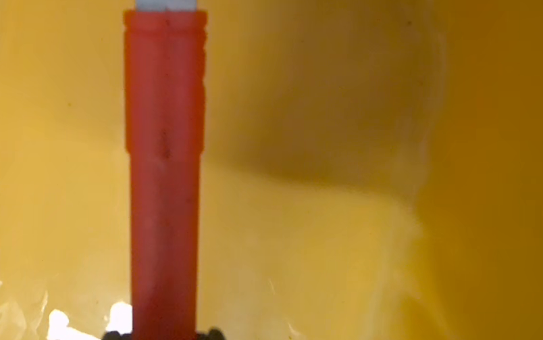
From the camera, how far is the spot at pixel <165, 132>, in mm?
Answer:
It's 66 millimeters away.
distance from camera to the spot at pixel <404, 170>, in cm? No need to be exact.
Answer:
14 centimeters or so.
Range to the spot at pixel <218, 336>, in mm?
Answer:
Maybe 94 millimeters.
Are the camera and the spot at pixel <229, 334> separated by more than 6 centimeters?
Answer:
yes
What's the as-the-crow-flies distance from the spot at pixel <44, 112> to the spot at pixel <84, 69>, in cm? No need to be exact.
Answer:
2 centimeters or so.
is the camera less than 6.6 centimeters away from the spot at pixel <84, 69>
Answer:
no
